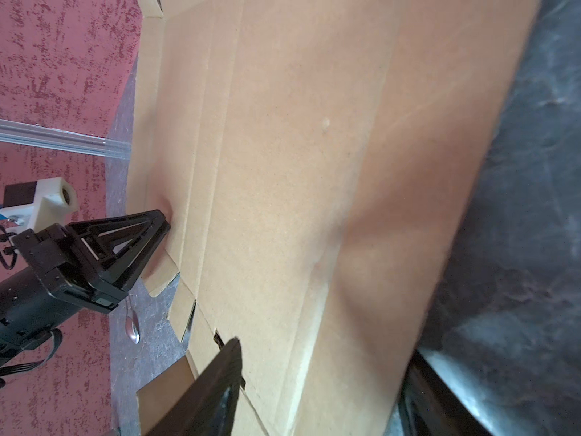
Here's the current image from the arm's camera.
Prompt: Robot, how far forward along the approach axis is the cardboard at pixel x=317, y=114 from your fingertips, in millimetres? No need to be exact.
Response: 66

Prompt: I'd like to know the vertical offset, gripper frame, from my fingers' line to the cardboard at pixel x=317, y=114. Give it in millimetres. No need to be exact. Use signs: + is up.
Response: +75

